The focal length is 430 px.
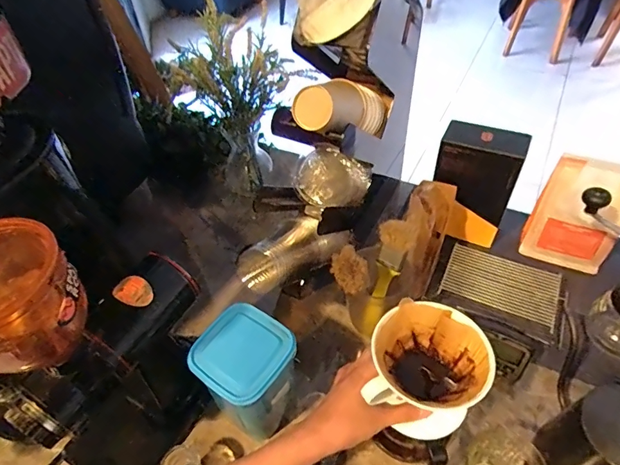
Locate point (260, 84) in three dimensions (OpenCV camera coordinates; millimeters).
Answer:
(-85, -252, 720)

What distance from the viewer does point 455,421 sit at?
459 millimetres

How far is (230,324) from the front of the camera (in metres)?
0.481

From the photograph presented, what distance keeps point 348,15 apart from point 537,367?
51.1 cm

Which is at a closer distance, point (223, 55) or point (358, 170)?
point (358, 170)

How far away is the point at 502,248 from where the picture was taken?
2.514 feet

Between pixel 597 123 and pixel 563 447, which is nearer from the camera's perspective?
pixel 563 447

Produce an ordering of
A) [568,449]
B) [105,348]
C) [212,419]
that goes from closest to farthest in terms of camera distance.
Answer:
1. [105,348]
2. [568,449]
3. [212,419]

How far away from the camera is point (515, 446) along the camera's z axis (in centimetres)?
52.8

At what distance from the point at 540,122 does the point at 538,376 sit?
2028 millimetres

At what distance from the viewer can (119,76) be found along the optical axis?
27.02 inches

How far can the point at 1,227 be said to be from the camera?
0.334 meters

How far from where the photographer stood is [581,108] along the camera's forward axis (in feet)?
7.422

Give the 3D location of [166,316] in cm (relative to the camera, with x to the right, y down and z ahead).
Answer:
(-16.3, 9.5, 47.6)

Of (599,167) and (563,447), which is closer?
(563,447)

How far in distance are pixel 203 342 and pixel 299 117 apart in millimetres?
285

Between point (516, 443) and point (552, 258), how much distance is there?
30.2 cm

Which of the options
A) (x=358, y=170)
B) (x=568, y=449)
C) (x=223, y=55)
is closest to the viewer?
(x=568, y=449)

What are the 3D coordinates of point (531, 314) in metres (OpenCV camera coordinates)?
(0.307, 0.114, 0.607)

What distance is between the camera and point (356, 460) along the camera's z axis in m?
0.523

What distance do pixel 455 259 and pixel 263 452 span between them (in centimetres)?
40.2

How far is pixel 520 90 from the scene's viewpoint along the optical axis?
246.0 cm

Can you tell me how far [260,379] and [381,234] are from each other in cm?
24.5
